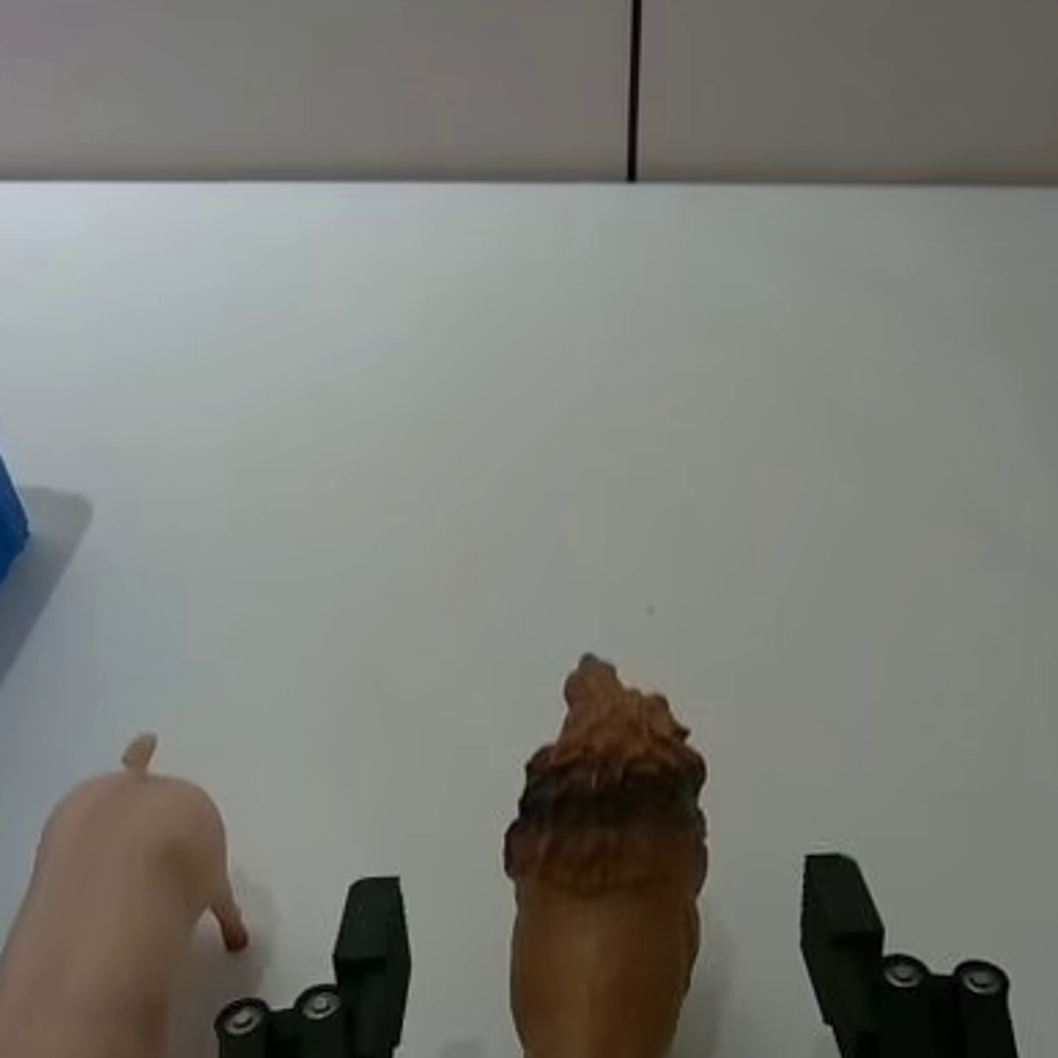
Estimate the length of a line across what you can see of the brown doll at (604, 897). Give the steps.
True span ≈ 2.8 cm
Edge pixels: (517, 895), (701, 901)
Span in pixels = √((701 - 517)² + (901 - 895)²) = 184 px
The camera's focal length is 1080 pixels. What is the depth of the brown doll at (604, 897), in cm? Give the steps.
Depth = focal length × true span / span in pixels = 1080 × 2.8 / 184 = 16.4 cm
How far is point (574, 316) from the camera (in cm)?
41.1
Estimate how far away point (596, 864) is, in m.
0.161
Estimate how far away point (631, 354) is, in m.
0.392
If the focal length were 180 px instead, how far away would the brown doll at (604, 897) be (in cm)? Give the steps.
Depth = focal length × true span / span in pixels = 180 × 2.8 / 184 = 2.7 cm
